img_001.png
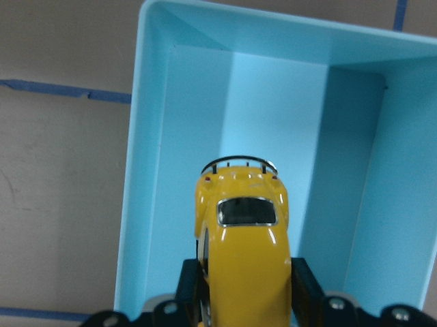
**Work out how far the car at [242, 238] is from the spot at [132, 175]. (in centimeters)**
11.3 cm

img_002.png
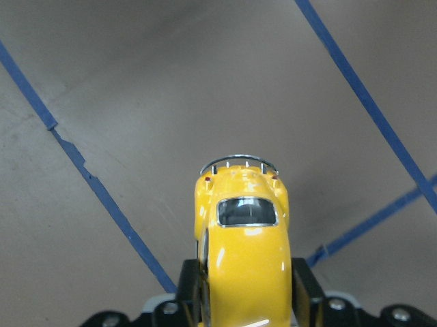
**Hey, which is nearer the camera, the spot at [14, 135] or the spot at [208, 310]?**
the spot at [208, 310]

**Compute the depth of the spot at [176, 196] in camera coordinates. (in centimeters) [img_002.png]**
Depth: 28.2 cm.

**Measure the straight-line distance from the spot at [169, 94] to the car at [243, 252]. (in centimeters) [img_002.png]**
Estimated: 17.8 cm.

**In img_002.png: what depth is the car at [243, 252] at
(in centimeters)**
I'd estimate 14.2 cm.

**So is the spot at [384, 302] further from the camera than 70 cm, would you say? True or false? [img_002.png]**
false

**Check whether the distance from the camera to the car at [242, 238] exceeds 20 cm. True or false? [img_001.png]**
false

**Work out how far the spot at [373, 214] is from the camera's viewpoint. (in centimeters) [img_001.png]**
32.7 cm.

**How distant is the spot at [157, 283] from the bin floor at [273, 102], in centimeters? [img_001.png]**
Close to 22.8 cm.

